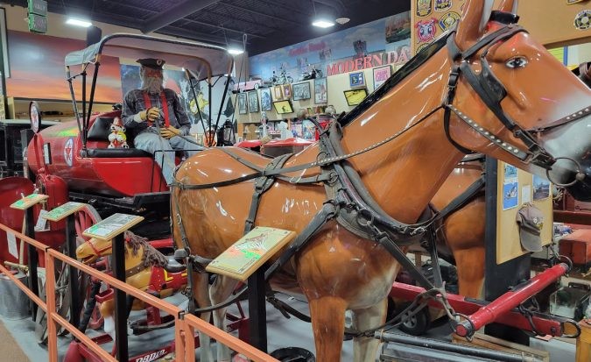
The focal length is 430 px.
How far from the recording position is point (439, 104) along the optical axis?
1490 millimetres

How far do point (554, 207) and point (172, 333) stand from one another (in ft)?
13.2

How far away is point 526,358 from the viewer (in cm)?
204

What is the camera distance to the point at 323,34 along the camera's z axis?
11.4m

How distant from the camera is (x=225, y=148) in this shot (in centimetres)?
261

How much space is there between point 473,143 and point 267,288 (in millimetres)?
1146

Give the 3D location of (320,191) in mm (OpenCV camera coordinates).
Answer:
(104, 43, 1750)

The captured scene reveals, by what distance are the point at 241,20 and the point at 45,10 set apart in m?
6.78

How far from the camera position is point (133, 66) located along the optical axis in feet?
38.4

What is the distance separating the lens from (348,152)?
1.74 metres

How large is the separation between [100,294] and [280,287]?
1836 millimetres

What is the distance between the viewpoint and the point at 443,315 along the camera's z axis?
3.76 metres

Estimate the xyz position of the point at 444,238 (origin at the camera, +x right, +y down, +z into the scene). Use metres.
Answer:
(1.01, 0.39, 2.90)

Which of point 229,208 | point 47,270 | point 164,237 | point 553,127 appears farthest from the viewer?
point 164,237

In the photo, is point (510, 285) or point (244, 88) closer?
point (510, 285)

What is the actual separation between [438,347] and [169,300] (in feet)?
10.8

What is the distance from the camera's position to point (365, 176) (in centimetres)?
168

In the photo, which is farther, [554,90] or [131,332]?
[131,332]

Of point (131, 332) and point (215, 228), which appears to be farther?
point (131, 332)

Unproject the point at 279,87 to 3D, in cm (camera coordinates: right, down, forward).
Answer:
(-31, -186, 848)

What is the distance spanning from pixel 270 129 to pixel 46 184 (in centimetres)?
524

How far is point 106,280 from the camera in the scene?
2.04 metres

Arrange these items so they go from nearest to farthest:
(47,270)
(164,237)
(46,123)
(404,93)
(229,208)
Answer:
(404,93), (229,208), (47,270), (164,237), (46,123)
